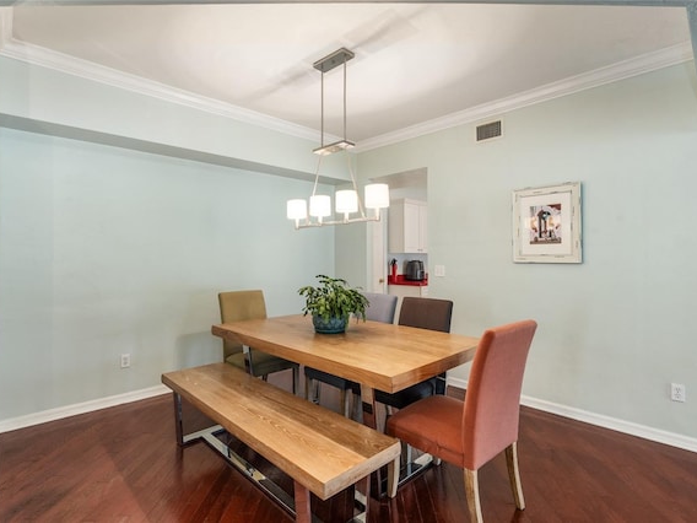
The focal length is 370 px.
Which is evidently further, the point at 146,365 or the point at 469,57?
the point at 146,365

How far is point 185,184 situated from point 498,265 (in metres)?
3.00

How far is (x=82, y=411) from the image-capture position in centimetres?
303

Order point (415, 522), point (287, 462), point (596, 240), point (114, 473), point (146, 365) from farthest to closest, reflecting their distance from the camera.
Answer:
1. point (146, 365)
2. point (596, 240)
3. point (114, 473)
4. point (415, 522)
5. point (287, 462)

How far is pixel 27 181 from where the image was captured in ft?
9.20

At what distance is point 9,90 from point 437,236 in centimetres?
345

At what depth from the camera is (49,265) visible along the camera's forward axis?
2.90 m

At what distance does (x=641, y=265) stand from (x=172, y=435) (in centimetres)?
348

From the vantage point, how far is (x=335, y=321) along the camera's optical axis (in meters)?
2.47

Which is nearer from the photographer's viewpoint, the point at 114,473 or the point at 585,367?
the point at 114,473

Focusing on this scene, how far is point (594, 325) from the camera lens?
2.76 metres

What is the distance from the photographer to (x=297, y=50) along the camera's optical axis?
2.49 meters

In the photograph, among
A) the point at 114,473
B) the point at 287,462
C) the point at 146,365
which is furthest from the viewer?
the point at 146,365

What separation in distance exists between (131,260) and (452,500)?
120 inches

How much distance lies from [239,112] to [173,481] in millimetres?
2965

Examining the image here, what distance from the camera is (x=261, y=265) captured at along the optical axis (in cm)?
419

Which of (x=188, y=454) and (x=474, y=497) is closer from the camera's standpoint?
(x=474, y=497)

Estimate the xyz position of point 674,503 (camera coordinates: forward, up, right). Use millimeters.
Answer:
(1847, -1223, 1646)

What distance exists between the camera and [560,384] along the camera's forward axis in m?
2.93

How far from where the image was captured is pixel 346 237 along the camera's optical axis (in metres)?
4.75

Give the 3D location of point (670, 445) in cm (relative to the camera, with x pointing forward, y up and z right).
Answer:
(242, -121, 213)

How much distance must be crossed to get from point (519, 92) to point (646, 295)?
6.01 feet

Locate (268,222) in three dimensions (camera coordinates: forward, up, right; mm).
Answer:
(4241, 436, -900)
